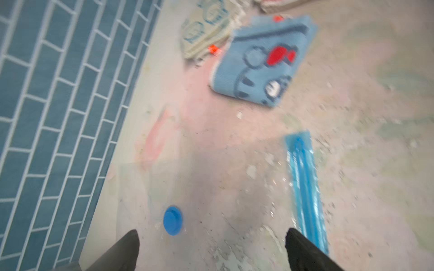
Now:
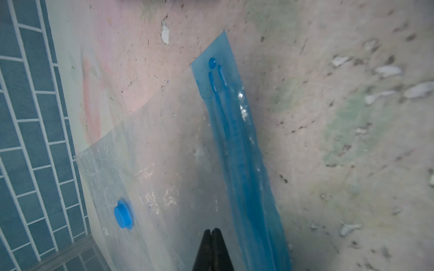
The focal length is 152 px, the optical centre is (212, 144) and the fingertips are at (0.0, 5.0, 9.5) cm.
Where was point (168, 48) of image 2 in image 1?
[240, 120]
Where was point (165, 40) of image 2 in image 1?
[238, 117]
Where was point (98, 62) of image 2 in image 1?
[180, 115]
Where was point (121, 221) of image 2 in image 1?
[168, 225]
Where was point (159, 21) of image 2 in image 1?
[237, 109]
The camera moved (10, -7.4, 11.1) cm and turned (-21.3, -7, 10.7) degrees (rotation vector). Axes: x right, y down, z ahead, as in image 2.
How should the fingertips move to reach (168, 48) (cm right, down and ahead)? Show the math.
Match in image 1: (240, 120)
Lens distortion: small
Corrected for the turn = (240, 120) rotated by (21.3, 7, -10.7) degrees = (254, 46)
Parallax in x = 254 - 168 = 86 px
Pixels from centre = 254 - 212 = 42 px
Depth = (focal length * move right - pixels from centre * move ahead) / parallax = (152 * 10 - 42 * 11.1) / 86 = (1520 - 466.2) / 86 = 1053.8 / 86 = 12.3 cm
Right of the camera ~ -3.5 cm
Down from the camera ~ -7.3 cm
Offset = (right, down, depth) - fingertips = (-3.5, -7.3, 12.3) - (0.0, 5.0, 9.5) = (-3.5, -12.3, 2.8) cm
Between the fingers? no
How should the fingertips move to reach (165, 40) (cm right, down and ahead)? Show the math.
Match in image 1: (238, 117)
Lens distortion: small
Corrected for the turn = (238, 117) rotated by (21.3, 7, -10.7) degrees = (251, 42)
Parallax in x = 251 - 165 = 86 px
Pixels from centre = 251 - 212 = 39 px
Depth = (focal length * move right - pixels from centre * move ahead) / parallax = (152 * 10 - 39 * 11.1) / 86 = (1520 - 432.9) / 86 = 1087.1 / 86 = 12.6 cm
Right of the camera ~ -3.9 cm
Down from the camera ~ -8.0 cm
Offset = (right, down, depth) - fingertips = (-3.9, -8.0, 12.6) - (0.0, 5.0, 9.5) = (-3.9, -13.0, 3.1) cm
Between the fingers? no
